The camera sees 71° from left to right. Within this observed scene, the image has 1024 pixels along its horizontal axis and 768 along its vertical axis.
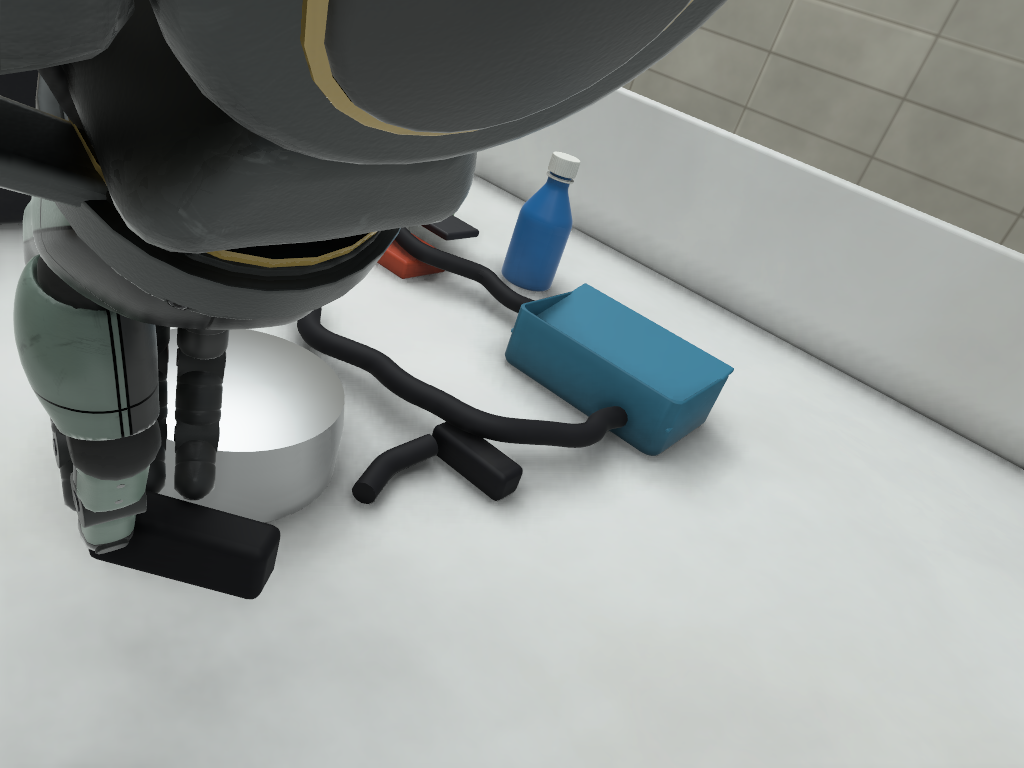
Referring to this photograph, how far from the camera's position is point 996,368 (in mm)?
708

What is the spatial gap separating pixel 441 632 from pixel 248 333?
0.674 ft

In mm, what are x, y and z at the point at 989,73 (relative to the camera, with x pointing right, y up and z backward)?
(667, 434, -1010)

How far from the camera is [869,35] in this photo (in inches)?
42.73

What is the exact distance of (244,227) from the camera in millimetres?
102

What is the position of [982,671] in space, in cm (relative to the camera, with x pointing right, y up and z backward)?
(28.1, -17.2, -43.2)

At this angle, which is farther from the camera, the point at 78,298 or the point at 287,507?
the point at 287,507

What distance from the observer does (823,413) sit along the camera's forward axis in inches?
27.09

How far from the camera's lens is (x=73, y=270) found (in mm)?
148

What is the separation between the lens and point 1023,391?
2.295 ft

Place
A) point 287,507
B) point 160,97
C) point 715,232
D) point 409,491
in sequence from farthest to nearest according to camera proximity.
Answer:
point 715,232, point 409,491, point 287,507, point 160,97

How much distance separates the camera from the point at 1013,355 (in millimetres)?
698

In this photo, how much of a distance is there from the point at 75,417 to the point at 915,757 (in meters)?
0.399

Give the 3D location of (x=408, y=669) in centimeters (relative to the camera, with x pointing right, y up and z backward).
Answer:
(-4.5, -12.5, -31.5)

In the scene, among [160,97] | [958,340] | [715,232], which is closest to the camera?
[160,97]

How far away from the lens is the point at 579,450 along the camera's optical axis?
0.505 metres

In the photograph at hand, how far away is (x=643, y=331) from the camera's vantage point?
0.590 m

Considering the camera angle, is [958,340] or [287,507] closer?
[287,507]

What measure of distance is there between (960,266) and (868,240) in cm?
8.8

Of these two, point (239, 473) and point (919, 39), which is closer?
point (239, 473)

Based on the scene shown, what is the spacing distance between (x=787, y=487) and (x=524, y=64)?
528 mm

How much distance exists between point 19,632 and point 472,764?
0.599 feet

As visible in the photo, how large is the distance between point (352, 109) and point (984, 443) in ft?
2.702
